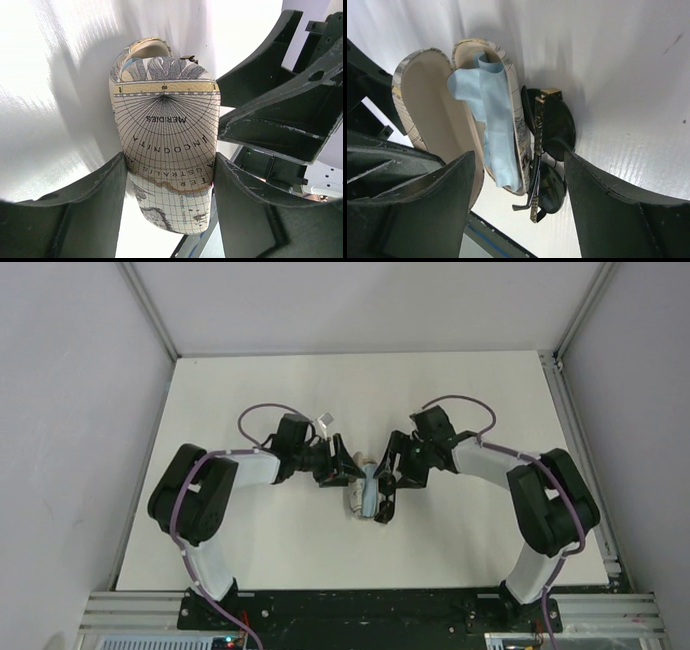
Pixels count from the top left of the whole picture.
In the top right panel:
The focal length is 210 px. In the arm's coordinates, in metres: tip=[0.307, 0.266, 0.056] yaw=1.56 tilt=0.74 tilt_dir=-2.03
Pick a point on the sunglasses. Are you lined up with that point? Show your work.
Sunglasses: pixel (557, 129)
Going straight down, the gripper lands at: (535, 141)
Error right in the image ≈ 0.012 m
Error up in the image ≈ 0.010 m
Image right, in the arm's axes = (cos(yaw), sin(yaw)) = (cos(1.56), sin(1.56)) = (0.011, 1.000)
Image up, in the arm's axes = (-sin(yaw), cos(yaw)) = (-1.000, 0.011)
Move = error right · image right + error up · image up = 0.012 · (0.011, 1.000) + 0.010 · (-1.000, 0.011) = (-0.010, 0.012) m
Target = tip + move = (0.307, 0.266) + (-0.010, 0.012) = (0.297, 0.278) m
Distance to move = √((-0.010)² + 0.012²) = 0.016 m
Lined up (within 0.02 m)? 0.016 < 0.02, so yes
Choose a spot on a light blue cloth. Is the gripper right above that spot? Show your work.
Light blue cloth: pixel (490, 115)
Going straight down, the gripper lands at: (535, 141)
Error right in the image ≈ -0.039 m
Error up in the image ≈ 0.013 m
Image right, in the arm's axes = (cos(yaw), sin(yaw)) = (cos(1.56), sin(1.56)) = (0.011, 1.000)
Image up, in the arm's axes = (-sin(yaw), cos(yaw)) = (-1.000, 0.011)
Move = error right · image right + error up · image up = -0.039 · (0.011, 1.000) + 0.013 · (-1.000, 0.011) = (-0.013, -0.039) m
Target = tip + move = (0.307, 0.266) + (-0.013, -0.039) = (0.294, 0.227) m
Distance to move = √((-0.013)² + (-0.039)²) = 0.041 m
Lined up (within 0.02 m)? 0.041 ≥ 0.02, so no
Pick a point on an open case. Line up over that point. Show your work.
Open case: pixel (427, 102)
Going straight down, the gripper lands at: (535, 141)
Error right in the image ≈ -0.077 m
Error up in the image ≈ 0.025 m
Image right, in the arm's axes = (cos(yaw), sin(yaw)) = (cos(1.56), sin(1.56)) = (0.011, 1.000)
Image up, in the arm's axes = (-sin(yaw), cos(yaw)) = (-1.000, 0.011)
Move = error right · image right + error up · image up = -0.077 · (0.011, 1.000) + 0.025 · (-1.000, 0.011) = (-0.026, -0.077) m
Target = tip + move = (0.307, 0.266) + (-0.026, -0.077) = (0.281, 0.189) m
Distance to move = √((-0.026)² + (-0.077)²) = 0.081 m
Lined up to begin with (within 0.02 m)? 0.081 ≥ 0.02, so no
